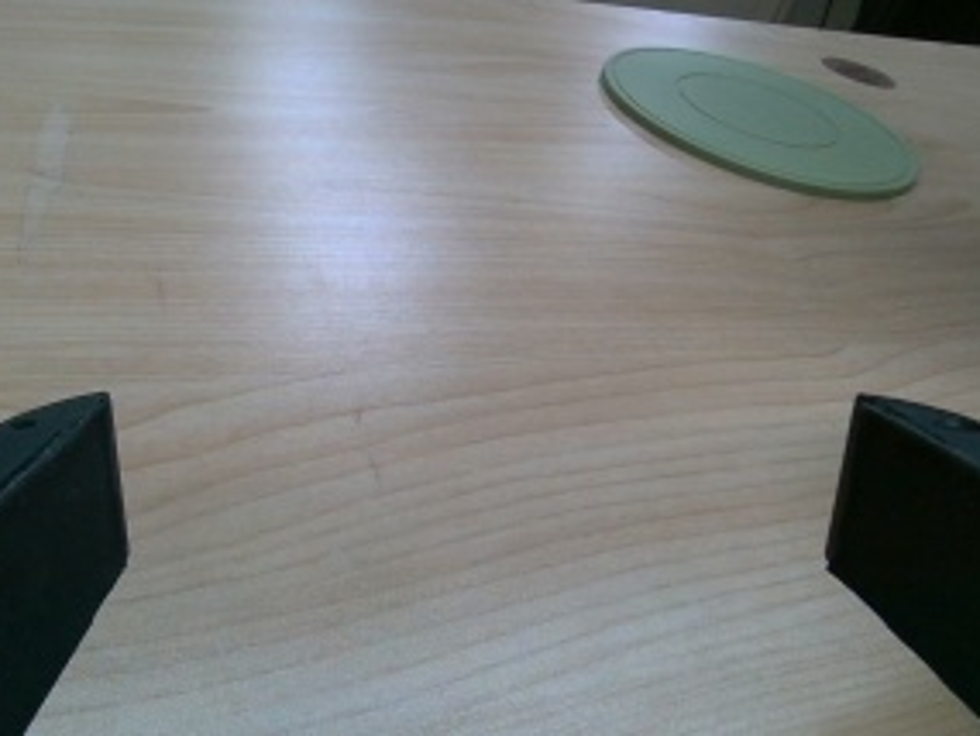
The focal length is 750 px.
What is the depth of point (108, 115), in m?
0.26
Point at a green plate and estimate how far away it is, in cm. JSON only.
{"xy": [761, 122], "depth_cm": 36.6}
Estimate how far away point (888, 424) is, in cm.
8.5
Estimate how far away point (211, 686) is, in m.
0.13
